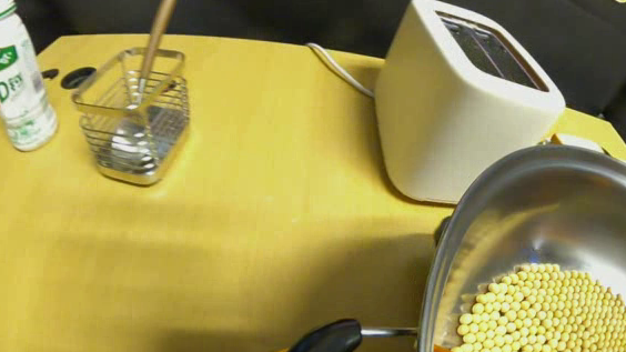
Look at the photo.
**Depth to the spot at (335, 138), please. [meters] A rough figure will do. Format: JSON**
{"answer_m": 0.43}

**Looking at this photo, what's the depth of the pot at pixel (585, 287), in meters? A rough figure will do. Format: JSON**
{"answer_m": 0.18}

**Estimate the real-world distance between the pot at pixel (585, 287) and the white toaster at pixel (456, 98). [meters] A rough figure will do. Format: JSON**
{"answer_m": 0.19}

**Distance of the spot at (313, 91) from the lens, in meters? A rough figure will do. Format: JSON**
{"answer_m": 0.49}

**How far do you reckon the spot at (192, 144) is from the spot at (355, 172), in meters? A rough figure will do. Format: JSON**
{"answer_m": 0.19}

**Which is at a greater distance from the camera, the white toaster at pixel (456, 98) or the spot at (355, 172)? Format: JSON**
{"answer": "spot at (355, 172)"}

**Estimate the distance between the camera and the spot at (619, 48). [meters] A rough figure will do. Format: JSON**
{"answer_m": 0.61}

**The spot at (624, 317) and the spot at (192, 144): how much farther off is the second one, in meters? A rough figure will do. Format: JSON**
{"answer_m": 0.22}

